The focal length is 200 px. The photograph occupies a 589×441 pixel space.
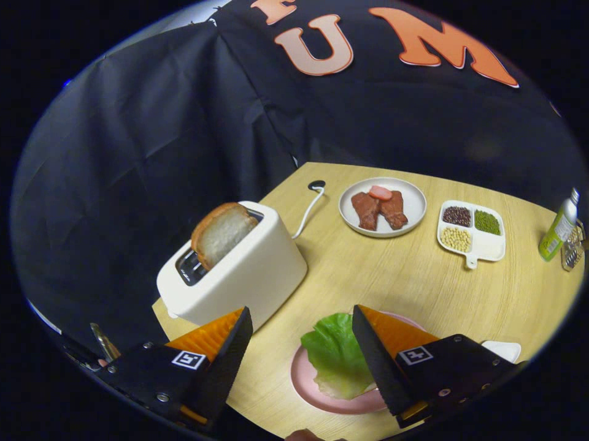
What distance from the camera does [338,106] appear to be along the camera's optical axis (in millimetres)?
656

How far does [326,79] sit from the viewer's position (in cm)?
56.6

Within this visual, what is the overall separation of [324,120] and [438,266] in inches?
31.25

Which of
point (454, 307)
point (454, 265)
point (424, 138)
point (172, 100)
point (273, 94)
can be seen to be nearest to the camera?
point (454, 307)

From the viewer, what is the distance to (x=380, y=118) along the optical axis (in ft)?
1.862

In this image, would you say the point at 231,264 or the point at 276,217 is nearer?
the point at 231,264

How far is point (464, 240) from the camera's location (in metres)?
0.276

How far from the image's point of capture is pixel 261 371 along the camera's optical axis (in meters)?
0.228

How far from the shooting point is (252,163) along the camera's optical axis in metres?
0.941

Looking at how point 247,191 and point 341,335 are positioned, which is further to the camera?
point 247,191

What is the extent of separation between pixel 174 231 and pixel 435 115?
1.083 metres

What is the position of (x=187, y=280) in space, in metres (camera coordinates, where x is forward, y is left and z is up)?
(0.223, 0.139, -0.087)

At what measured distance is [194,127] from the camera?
0.713 meters

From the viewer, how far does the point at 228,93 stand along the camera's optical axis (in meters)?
0.728

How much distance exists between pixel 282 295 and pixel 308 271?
0.082 m

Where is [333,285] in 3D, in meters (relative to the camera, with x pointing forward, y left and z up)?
(0.328, -0.067, -0.128)

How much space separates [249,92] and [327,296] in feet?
3.316

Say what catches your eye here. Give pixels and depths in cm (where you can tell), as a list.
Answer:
- bread slice (222,233): 22.7 cm
- pink plate (308,392)
- green bottle (559,226)
- toaster (237,269): 22.7 cm
